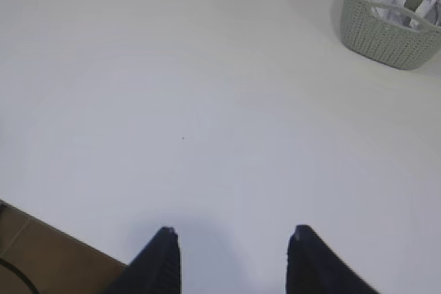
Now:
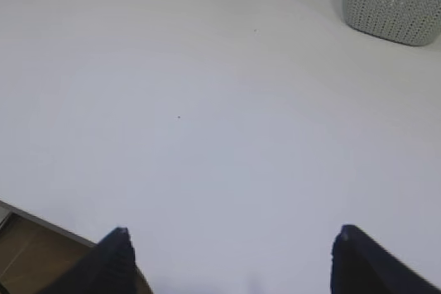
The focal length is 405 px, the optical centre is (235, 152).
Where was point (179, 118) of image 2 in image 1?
[182, 135]
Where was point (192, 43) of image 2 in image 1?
[197, 57]
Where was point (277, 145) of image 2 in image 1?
[267, 167]
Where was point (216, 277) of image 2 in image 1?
[207, 286]
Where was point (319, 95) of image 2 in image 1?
[310, 118]
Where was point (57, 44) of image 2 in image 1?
[72, 53]
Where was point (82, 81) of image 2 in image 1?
[96, 94]
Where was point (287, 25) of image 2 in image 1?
[287, 41]
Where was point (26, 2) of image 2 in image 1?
[42, 5]
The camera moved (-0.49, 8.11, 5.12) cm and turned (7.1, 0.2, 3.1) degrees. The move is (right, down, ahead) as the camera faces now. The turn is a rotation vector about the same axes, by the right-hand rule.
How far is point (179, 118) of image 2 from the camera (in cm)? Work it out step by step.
In image 1: (182, 135)
Lens distortion: small
Corrected for the turn = (182, 135) rotated by (-7.1, -0.2, -3.1) degrees = (181, 188)
Disparity in y = 188 - 118 = 70 px
Pixels from centre = 188 - 152 = 36 px
Depth = (focal length * move down - pixels from centre * move ahead) / disparity = (405 * 8.11 - 36 * 5.12) / 70 = (3284.55 - 184.32) / 70 = 3100.23 / 70 = 44.3 cm
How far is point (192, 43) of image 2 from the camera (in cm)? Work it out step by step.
In image 1: (197, 57)
Lens distortion: small
Corrected for the turn = (197, 57) rotated by (-7.1, -0.2, -3.1) degrees = (193, 111)
Disparity in y = 111 - 43 = 68 px
Pixels from centre = 111 - 152 = -41 px
Depth = (focal length * move down - pixels from centre * move ahead) / disparity = (405 * 8.11 - (-41) * 5.12) / 68 = (3284.55 - (-209.92)) / 68 = 3494.47 / 68 = 51.4 cm
